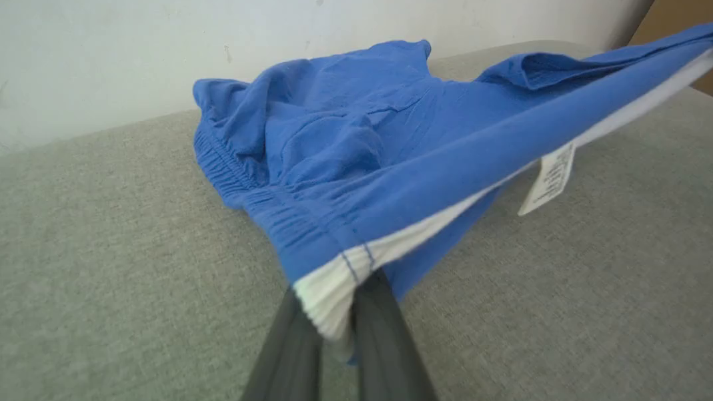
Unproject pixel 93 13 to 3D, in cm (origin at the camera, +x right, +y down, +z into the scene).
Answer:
(-25.4, -18.0, 29.0)

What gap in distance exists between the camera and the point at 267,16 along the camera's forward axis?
1.241 ft

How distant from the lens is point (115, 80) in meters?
0.343

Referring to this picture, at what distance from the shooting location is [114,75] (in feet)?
1.110

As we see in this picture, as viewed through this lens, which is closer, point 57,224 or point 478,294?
point 478,294

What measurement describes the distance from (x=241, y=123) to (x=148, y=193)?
0.072 metres

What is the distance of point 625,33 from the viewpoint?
2.951 feet

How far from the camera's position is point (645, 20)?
787 millimetres

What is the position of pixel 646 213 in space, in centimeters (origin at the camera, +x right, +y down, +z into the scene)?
(17.5, 0.8, 19.5)

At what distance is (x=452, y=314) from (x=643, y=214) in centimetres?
14.4

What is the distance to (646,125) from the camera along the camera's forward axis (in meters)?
0.260

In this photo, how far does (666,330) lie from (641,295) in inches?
0.68

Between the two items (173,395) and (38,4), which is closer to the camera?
(173,395)

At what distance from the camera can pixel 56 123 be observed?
341 millimetres

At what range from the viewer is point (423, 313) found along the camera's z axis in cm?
14.7

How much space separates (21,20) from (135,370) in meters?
0.345

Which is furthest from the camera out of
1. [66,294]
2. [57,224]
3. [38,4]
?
[38,4]

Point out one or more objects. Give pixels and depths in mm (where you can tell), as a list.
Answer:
- pale wall [124, 10]: 302 mm
- small white label tag [549, 180]
- brown cardboard panel [691, 10]: 708 mm
